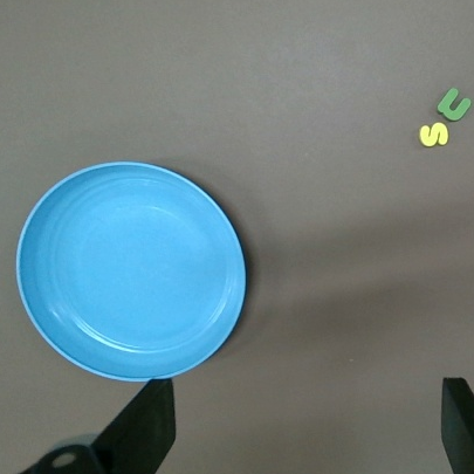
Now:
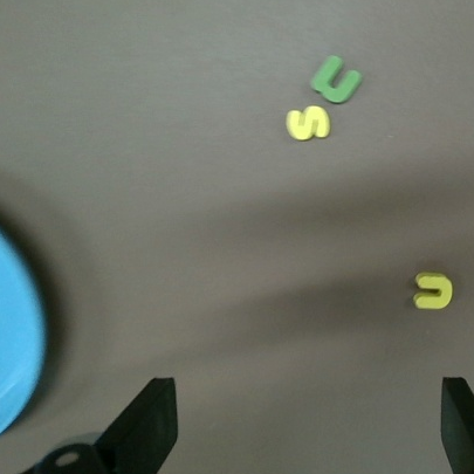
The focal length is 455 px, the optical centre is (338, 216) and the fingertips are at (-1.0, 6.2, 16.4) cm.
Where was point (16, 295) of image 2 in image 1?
[229, 253]
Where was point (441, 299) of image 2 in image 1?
out of view
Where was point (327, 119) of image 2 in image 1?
[446, 132]
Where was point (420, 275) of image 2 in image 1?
out of view
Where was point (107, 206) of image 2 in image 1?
[288, 193]
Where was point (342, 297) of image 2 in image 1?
[451, 262]
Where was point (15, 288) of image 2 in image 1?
[228, 249]
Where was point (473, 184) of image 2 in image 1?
out of view
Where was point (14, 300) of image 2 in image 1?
[224, 258]
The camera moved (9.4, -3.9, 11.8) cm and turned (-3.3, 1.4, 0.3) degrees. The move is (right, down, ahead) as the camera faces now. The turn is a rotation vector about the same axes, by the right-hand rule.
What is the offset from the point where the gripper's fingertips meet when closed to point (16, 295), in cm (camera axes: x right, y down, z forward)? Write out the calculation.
Same point in image 1: (229, 253)
Lens distortion: small
With the camera's turn undone = (229, 253) rotated by (3.3, -1.4, -0.3) degrees = (218, 227)
Shift in x = 218 - 16 = 202 px
Pixels from centre = 218 - 338 = -120 px
Depth = (focal length * move right - pixels from centre * move ahead) / shift = (455 * 9.4 - (-120) * 11.8) / 202 = (4277 - (-1416)) / 202 = 5693 / 202 = 28.2 cm
Right of the camera ≈ -20.2 cm
Down from the camera ≈ 5.0 cm
From the fingertips = (right, down, depth) - fingertips = (-20.2, 5.0, 28.2) - (-1.0, 6.2, 16.4) = (-19.2, -1.2, 11.8) cm
Between the fingers? no
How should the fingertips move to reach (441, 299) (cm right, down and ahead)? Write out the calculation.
Same point in image 1: out of view, so can't triangulate
Estimated depth ≈ 30.9 cm
Right of the camera = (x - centre x) * depth / focal length = (441 - 338) * 30.9 / 455 = 7.0 cm
Down from the camera = (y - centre y) * depth / focal length = (299 - 216) * 30.9 / 455 = 5.6 cm
From the fingertips = (right, down, depth) - fingertips = (7.0, 5.6, 30.9) - (-1.0, 6.2, 16.4) = (8.0, -0.6, 14.5) cm
Between the fingers? no
